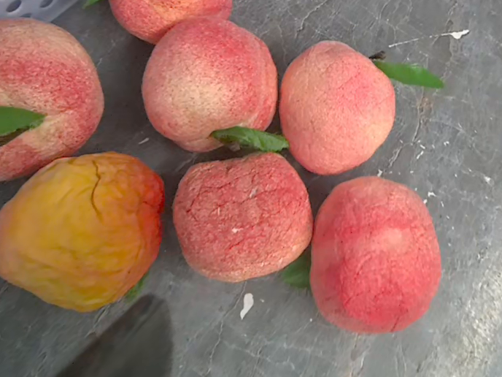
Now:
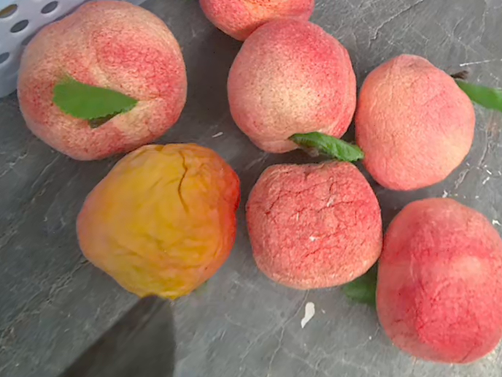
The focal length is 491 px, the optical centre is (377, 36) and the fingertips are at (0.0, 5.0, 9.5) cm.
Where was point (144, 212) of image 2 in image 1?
[54, 224]
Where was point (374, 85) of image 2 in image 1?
[292, 75]
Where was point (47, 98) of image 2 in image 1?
out of view
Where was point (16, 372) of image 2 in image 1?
out of view
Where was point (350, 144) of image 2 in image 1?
[274, 134]
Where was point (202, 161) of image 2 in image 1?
[118, 168]
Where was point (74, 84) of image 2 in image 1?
out of view
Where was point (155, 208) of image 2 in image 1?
[66, 220]
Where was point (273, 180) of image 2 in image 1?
[194, 178]
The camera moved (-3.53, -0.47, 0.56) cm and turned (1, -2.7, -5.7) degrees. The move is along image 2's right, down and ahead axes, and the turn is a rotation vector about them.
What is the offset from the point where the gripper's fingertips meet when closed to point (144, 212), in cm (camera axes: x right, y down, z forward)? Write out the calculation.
Match in image 1: (54, 224)
Lens distortion: small
With the camera's turn undone = (54, 224) rotated by (-1, 2.7, 5.7) degrees = (67, 197)
Parallax in x = 67 - 144 = -77 px
Pixels from centre = 67 - 377 = -310 px
Depth = (focal length × move right - pixels from centre × move ahead) / parallax = (491 × (-3.53) - (-310) × 0.56) / (-77) = (-1733.23 - (-173.6)) / (-77) = -1559.63 / (-77) = 20.3 cm
Right of the camera ≈ -9.7 cm
Down from the camera ≈ 6.8 cm
From the fingertips = (right, down, depth) - fingertips = (-9.7, 6.8, 20.3) - (0.0, 5.0, 9.5) = (-9.7, 1.8, 10.8) cm
Would closing now pinch that exact spot? no
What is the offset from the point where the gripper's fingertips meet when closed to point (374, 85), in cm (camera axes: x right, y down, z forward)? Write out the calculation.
Match in image 1: (292, 75)
Lens distortion: small
With the camera's turn undone = (292, 75) rotated by (-1, 2.7, 5.7) degrees = (312, 76)
Parallax in x = 312 - 374 = -62 px
Pixels from centre = 312 - 377 = -65 px
Depth = (focal length × move right - pixels from centre × move ahead) / parallax = (491 × (-3.53) - (-65) × 0.56) / (-62) = (-1733.23 - (-36.4)) / (-62) = -1696.83 / (-62) = 27.4 cm
Right of the camera = (x - centre x) × depth / focal length = (374 - 377) × 27.4 / 491 = -0.2 cm
Down from the camera = (y - centre y) × depth / focal length = (85 - 36) × 27.4 / 491 = 2.7 cm
From the fingertips = (right, down, depth) - fingertips = (-0.2, 2.7, 27.4) - (0.0, 5.0, 9.5) = (-0.2, -2.3, 17.9) cm
Would closing now pinch that exact spot? no
